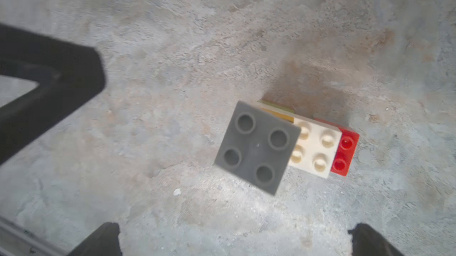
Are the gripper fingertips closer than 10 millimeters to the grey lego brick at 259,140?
no
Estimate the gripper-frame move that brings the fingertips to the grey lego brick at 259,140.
right 11 millimeters / up 23 millimeters / forward 27 millimeters
